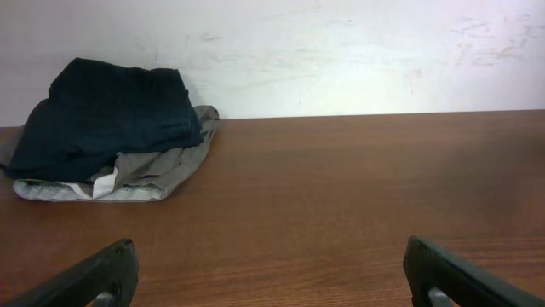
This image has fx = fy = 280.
ok so point (108, 84) and point (44, 122), which one is further away from the camera in this shot
A: point (108, 84) B: point (44, 122)
A
I'd like to know the distance between point (65, 182) and point (108, 84).
A: 33.7 cm B: 20.8 cm
B
Tell me how far into the scene point (370, 78) sits, measured from the camera.
A: 60.7 cm B: 91.1 cm
A
I'd like the distance from the camera to point (65, 182).
A: 37.4 cm B: 70.5 cm
A
